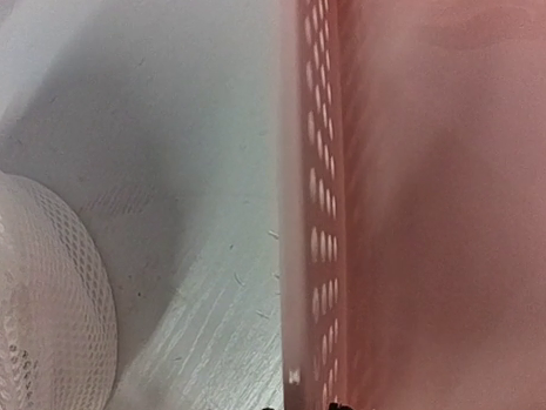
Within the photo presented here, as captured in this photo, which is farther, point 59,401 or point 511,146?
point 511,146

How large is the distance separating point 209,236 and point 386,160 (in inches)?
3.36

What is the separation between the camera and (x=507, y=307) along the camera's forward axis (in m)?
0.14

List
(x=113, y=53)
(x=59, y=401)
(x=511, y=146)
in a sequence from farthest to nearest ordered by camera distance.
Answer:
(x=113, y=53), (x=511, y=146), (x=59, y=401)

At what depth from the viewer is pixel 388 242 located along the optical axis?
16.0cm

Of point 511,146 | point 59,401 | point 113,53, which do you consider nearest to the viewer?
point 59,401

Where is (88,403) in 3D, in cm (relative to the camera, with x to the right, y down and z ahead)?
(-8.9, 9.2, 16.1)

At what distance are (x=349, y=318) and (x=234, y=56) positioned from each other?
13.4cm

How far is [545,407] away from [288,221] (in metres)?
0.14

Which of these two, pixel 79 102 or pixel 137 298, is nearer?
pixel 137 298

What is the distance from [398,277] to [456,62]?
3.90 inches

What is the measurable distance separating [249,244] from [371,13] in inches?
4.80

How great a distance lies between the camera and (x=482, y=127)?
155 mm

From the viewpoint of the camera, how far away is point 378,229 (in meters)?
0.16

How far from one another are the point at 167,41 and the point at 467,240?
17.8cm

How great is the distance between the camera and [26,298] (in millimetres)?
109

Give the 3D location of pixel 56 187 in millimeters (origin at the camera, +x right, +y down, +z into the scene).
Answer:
(-123, -11, 208)

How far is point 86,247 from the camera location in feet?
0.61

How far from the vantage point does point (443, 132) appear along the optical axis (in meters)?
0.16

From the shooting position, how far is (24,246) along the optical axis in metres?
0.11

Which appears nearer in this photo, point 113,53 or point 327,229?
point 327,229

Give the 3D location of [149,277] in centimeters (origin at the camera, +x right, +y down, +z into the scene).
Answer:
(-6.0, 3.5, 18.7)

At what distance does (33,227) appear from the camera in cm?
12.9
